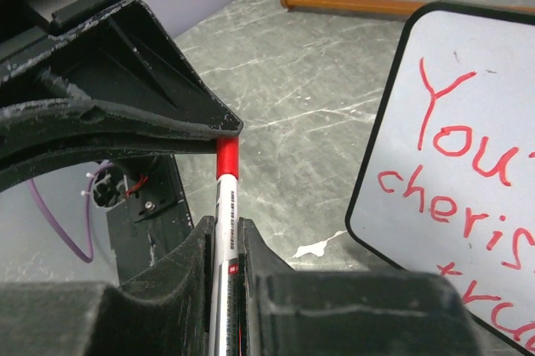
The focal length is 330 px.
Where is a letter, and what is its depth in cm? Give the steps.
Position in the image: (460, 128)
Edges: (452, 126), (452, 156)
Span in the image = 156 - 126 = 30 px
Physical span ≈ 2.1 cm
Distance from the camera = focal length × physical span / span in the image = 330 × 2.1 / 30 = 23.1 cm
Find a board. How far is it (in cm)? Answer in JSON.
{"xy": [455, 213], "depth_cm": 24.4}
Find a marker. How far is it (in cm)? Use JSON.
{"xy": [224, 318], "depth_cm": 11.0}
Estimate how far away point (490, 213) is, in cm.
22.6
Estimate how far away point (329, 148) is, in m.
0.411
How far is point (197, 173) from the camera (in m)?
0.473
